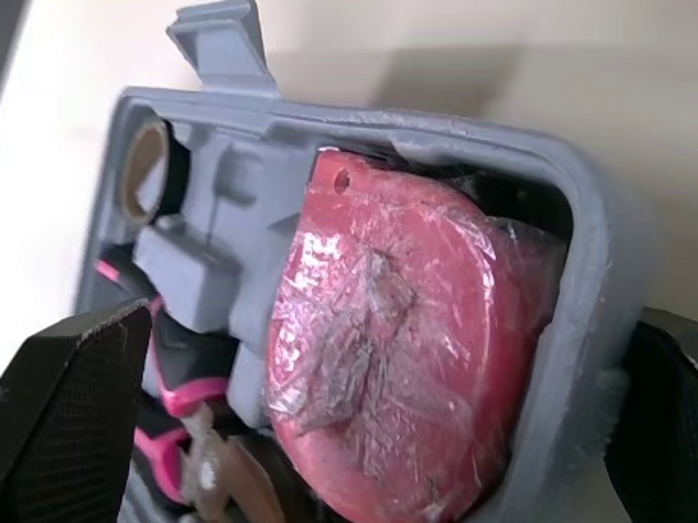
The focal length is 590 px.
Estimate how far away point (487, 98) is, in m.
0.121
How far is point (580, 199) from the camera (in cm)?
7.0
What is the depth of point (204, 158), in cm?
18.9
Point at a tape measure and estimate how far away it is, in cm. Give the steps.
Position in the image: (400, 344)
Edges: (351, 520), (449, 181)
Apparent span = √((449 − 351)² + (520 − 181)²) = 353 px
True span ≈ 5.5 cm
Distance = focal length × true span / apparent span = 590 × 5.5 / 353 = 9.2 cm
